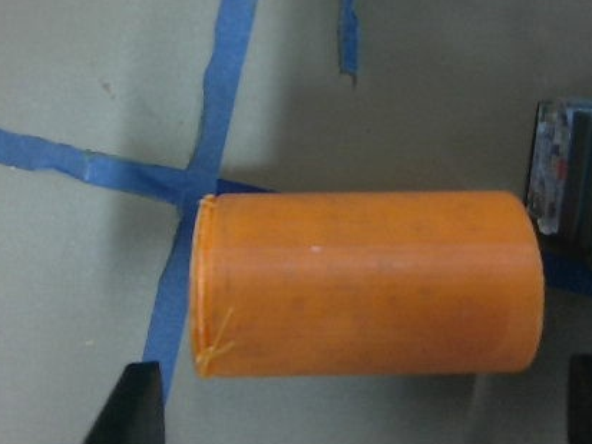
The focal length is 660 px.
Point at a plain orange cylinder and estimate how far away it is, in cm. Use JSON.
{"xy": [369, 285], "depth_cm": 15.1}
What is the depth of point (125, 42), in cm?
18.4
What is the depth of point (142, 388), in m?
0.132
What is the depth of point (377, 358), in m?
0.155
